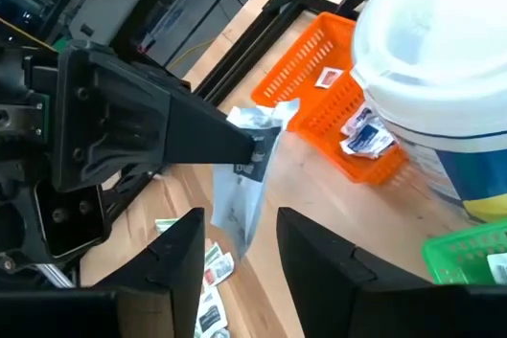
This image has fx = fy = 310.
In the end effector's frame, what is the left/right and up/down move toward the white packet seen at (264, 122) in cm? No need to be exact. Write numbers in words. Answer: One centimetre to the right and three centimetres up
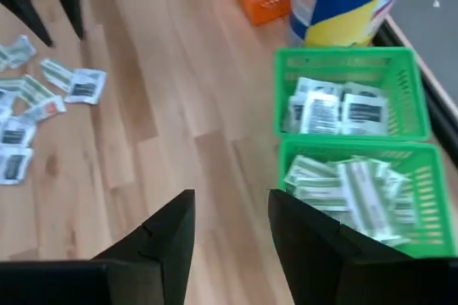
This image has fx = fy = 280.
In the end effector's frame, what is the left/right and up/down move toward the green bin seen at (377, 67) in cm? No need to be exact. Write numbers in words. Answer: Nineteen centimetres to the right and four centimetres up
